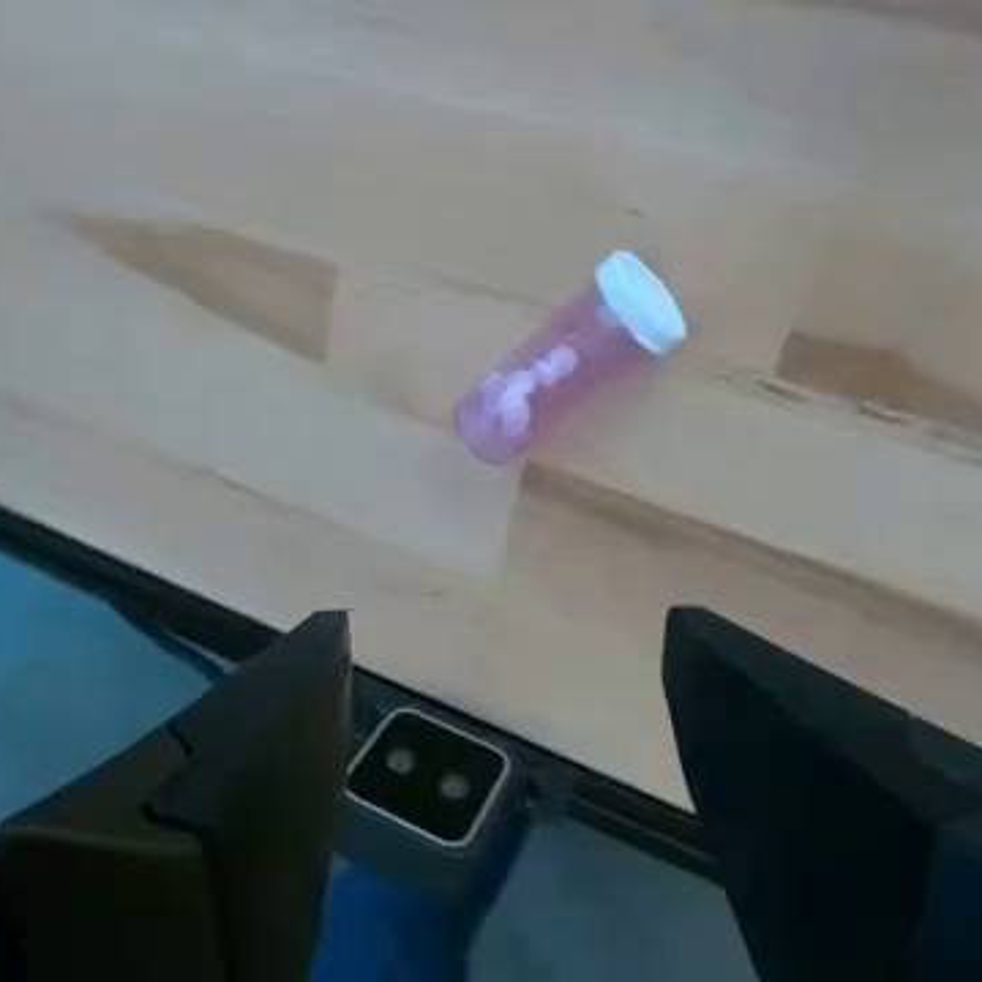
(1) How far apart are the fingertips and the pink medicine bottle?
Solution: approx. 146 millimetres
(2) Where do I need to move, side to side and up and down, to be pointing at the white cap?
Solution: 39 millimetres right, 24 millimetres up
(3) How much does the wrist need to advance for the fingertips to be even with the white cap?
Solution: approx. 119 millimetres
